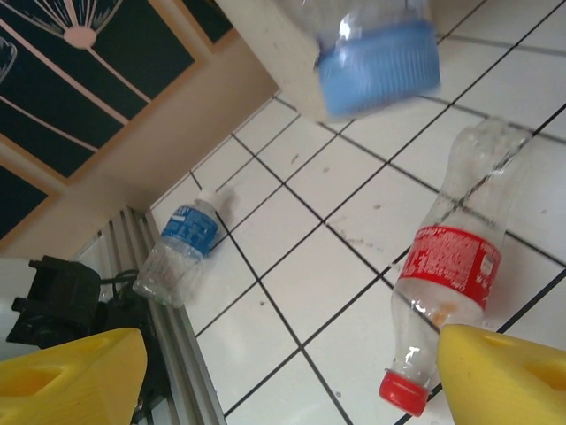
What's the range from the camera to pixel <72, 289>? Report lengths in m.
I'd say 0.36 meters.
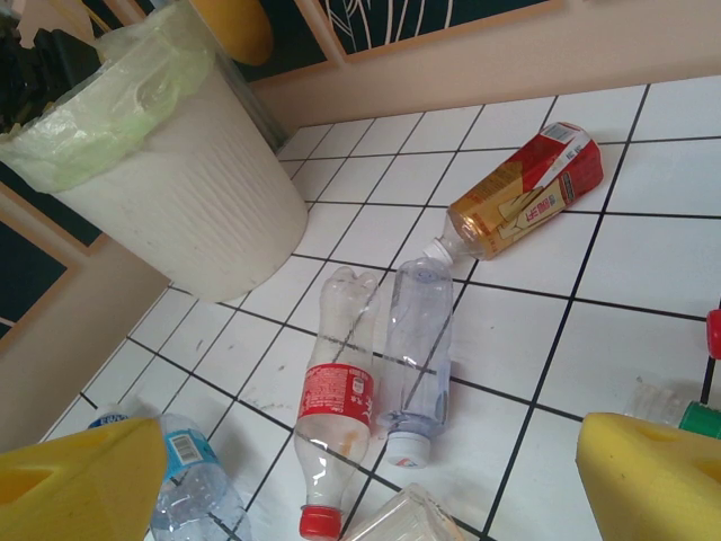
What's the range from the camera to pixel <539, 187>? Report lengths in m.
I'd say 0.40 meters.
